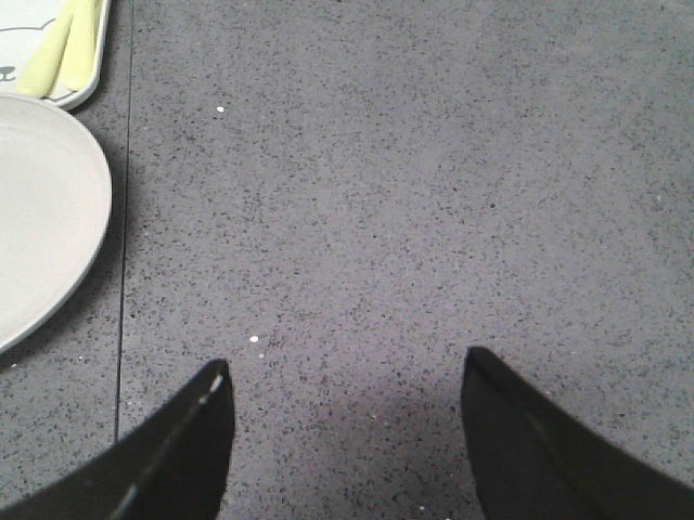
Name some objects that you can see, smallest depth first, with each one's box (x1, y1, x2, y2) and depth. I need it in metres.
1. white plate: [0, 94, 112, 351], 0.342 m
2. yellow plastic utensil: [15, 0, 76, 98], 0.382 m
3. yellow plastic utensil: [60, 0, 95, 91], 0.384 m

